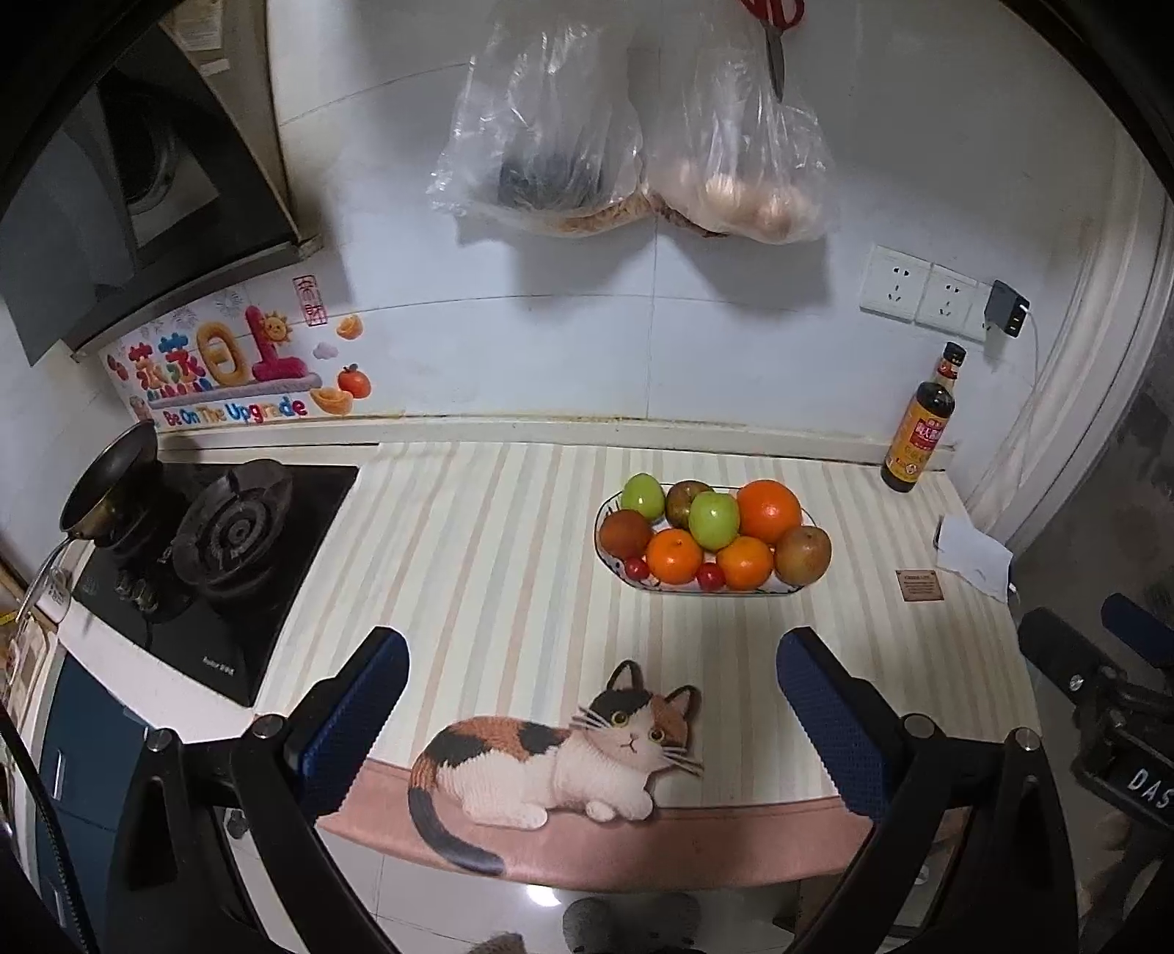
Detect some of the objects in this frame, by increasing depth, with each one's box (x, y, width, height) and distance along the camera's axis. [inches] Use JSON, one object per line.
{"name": "brown kiwi fruit", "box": [775, 525, 57, 61], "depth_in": 16.5}
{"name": "orange fruit", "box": [716, 536, 58, 55], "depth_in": 17.4}
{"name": "green fruit", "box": [688, 491, 52, 62], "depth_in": 17.4}
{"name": "red cherry tomato", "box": [696, 562, 30, 29], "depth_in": 17.6}
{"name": "orange fruit", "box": [645, 528, 59, 57], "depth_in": 17.9}
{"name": "fruit basket", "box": [594, 487, 223, 110], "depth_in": 18.3}
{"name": "red cherry tomato", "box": [624, 557, 26, 25], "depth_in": 18.3}
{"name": "orange fruit", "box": [737, 479, 65, 66], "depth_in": 18.5}
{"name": "brown kiwi fruit", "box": [598, 510, 55, 50], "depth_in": 18.6}
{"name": "dark sauce bottle", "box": [881, 343, 85, 149], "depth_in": 18.9}
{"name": "green fruit", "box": [666, 480, 46, 49], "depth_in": 19.6}
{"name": "green fruit", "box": [620, 473, 46, 49], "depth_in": 20.0}

